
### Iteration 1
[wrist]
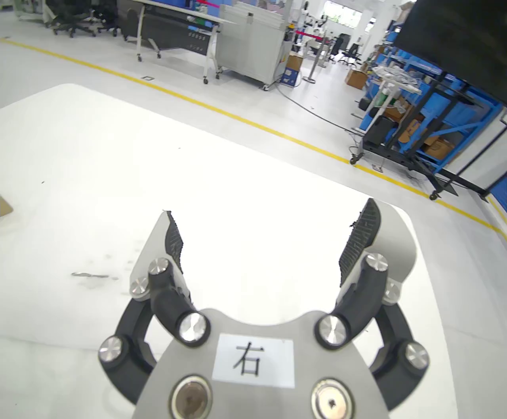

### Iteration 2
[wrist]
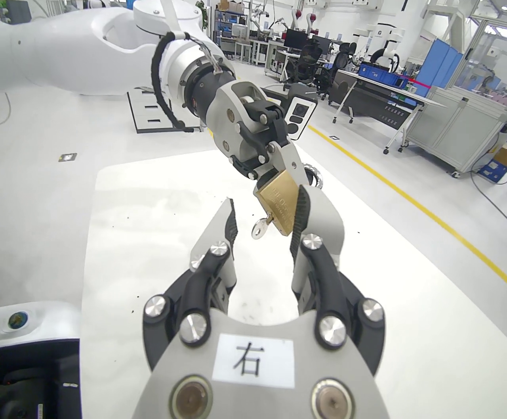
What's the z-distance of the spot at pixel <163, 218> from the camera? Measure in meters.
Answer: 0.38 m
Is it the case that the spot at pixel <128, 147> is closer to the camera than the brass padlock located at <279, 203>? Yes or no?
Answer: No
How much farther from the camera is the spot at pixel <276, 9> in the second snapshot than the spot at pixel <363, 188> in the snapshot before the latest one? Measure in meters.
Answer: 3.39 m
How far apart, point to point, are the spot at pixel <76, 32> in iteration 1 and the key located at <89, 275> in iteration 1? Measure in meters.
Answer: 5.39 m
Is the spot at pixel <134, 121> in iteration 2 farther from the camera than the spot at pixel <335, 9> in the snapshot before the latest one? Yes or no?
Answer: No
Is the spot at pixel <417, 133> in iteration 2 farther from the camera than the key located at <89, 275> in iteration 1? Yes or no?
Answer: Yes
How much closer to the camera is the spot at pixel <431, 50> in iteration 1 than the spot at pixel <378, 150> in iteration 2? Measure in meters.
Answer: 1.26 m
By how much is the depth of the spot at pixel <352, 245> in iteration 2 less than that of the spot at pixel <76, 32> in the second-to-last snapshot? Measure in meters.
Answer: 2.68 m
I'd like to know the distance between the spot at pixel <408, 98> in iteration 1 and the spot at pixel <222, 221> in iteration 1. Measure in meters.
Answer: 3.01 m
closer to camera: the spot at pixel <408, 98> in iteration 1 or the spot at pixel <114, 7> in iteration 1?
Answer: The spot at pixel <408, 98> in iteration 1
